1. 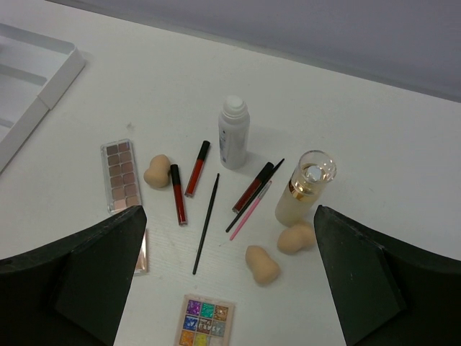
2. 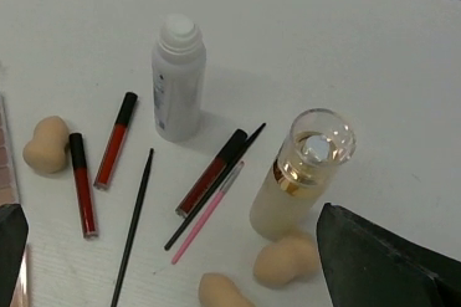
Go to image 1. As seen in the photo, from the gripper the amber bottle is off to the right.
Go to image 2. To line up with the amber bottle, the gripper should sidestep right.
